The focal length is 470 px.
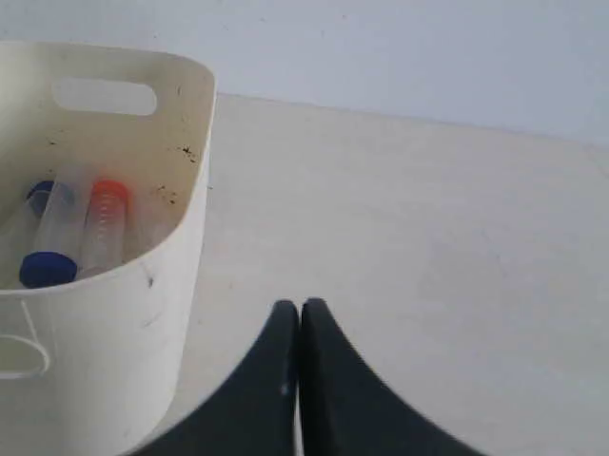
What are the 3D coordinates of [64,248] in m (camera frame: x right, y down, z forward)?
(-0.182, 0.030, 0.360)

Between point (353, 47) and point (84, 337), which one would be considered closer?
point (84, 337)

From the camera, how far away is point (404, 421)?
68 mm

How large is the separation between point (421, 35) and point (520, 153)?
0.202 meters

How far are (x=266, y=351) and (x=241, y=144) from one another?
1.549ft

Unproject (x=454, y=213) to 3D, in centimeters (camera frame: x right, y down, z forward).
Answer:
(15.5, 0.5, 48.3)

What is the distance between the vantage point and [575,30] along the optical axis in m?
0.616

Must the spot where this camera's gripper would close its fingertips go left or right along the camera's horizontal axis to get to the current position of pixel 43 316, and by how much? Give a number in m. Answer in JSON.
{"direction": "left", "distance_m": 0.091}

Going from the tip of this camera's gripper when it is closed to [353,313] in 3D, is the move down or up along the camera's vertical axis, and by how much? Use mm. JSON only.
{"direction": "down", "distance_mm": 47}

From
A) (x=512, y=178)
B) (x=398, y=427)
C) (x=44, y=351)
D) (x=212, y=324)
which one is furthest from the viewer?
(x=512, y=178)

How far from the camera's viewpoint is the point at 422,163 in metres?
0.563

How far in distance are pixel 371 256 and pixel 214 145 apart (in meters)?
0.235

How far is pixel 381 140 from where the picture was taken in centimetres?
60.1

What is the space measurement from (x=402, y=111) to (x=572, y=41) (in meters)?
0.233

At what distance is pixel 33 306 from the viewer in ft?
0.536

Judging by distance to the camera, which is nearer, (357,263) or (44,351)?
(44,351)

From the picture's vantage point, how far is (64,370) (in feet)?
0.625

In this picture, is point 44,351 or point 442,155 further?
point 442,155

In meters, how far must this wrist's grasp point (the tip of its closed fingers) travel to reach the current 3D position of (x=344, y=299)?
0.248

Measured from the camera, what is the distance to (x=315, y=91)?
665 millimetres

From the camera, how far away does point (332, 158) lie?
54.5 centimetres

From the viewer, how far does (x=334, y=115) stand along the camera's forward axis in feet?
2.122

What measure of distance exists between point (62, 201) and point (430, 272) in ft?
1.039

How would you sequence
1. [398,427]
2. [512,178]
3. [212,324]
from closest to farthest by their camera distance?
[398,427] < [212,324] < [512,178]

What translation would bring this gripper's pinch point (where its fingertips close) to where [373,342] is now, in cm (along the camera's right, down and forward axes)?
(5.0, 6.3, 21.3)

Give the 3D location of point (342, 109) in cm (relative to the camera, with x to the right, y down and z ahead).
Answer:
(5.6, -14.1, 66.7)

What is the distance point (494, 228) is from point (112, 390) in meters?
0.382
